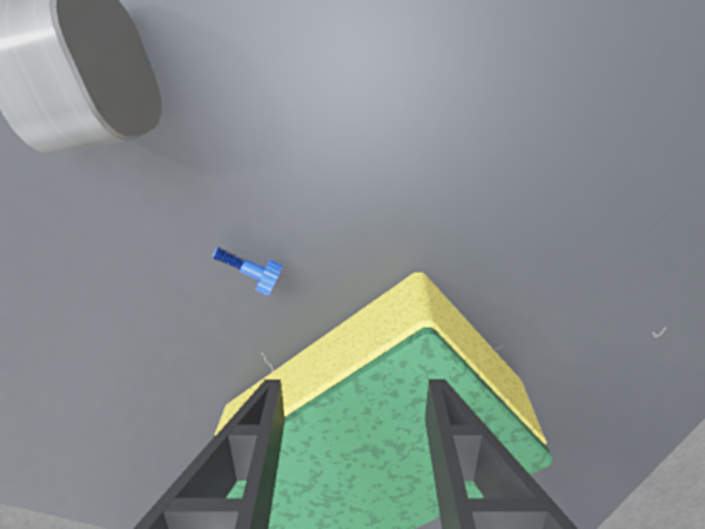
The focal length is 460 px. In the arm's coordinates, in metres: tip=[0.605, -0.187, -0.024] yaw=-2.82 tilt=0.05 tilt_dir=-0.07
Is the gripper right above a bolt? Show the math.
Bolt: at (251, 269)
Spot straight below the gripper: (361, 279)
Error right in the picture ≈ -0.039 m
Error up in the picture ≈ 0.008 m
Picture right, in the arm's axes = (cos(yaw), sin(yaw)) = (cos(-2.82), sin(-2.82)) = (-0.949, -0.316)
Picture up, in the arm's axes = (-sin(yaw), cos(yaw)) = (0.316, -0.949)
Move = error right × picture right + error up × picture up = -0.039 × (-0.949, -0.316) + 0.008 × (0.316, -0.949) = (0.040, 0.005) m
New position = tip + move = (0.605, -0.187) + (0.040, 0.005) = (0.645, -0.182) m
Distance to move = √(0.040² + 0.005²) = 0.040 m
Lined up (within 0.02 m)? 0.040 ≥ 0.02, so no
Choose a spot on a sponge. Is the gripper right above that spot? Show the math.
Sponge: at (380, 411)
Spot straight below the gripper: (361, 279)
Error right in the picture ≈ 0.007 m
Error up in the picture ≈ -0.026 m
Picture right, in the arm's axes = (cos(yaw), sin(yaw)) = (cos(-2.82), sin(-2.82)) = (-0.949, -0.316)
Picture up, in the arm's axes = (-sin(yaw), cos(yaw)) = (0.316, -0.949)
Move = error right × picture right + error up × picture up = 0.007 × (-0.949, -0.316) + (-0.026) × (0.316, -0.949) = (-0.015, 0.022) m
New position = tip + move = (0.605, -0.187) + (-0.015, 0.022) = (0.590, -0.165) m
Distance to move = √((-0.015)² + 0.022²) = 0.027 m
Lined up (within 0.02 m)? 0.027 ≥ 0.02, so no
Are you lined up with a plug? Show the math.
Plug: at (75, 75)
Spot straight below the gripper: (361, 279)
Error right in the picture ≈ -0.065 m
Error up in the picture ≈ 0.074 m
Picture right, in the arm's axes = (cos(yaw), sin(yaw)) = (cos(-2.82), sin(-2.82)) = (-0.949, -0.316)
Picture up, in the arm's axes = (-sin(yaw), cos(yaw)) = (0.316, -0.949)
Move = error right × picture right + error up × picture up = -0.065 × (-0.949, -0.316) + 0.074 × (0.316, -0.949) = (0.085, -0.050) m
New position = tip + move = (0.605, -0.187) + (0.085, -0.050) = (0.690, -0.237) m
Distance to move = √(0.085² + (-0.050)²) = 0.099 m
Lined up (within 0.02 m)? 0.099 ≥ 0.02, so no
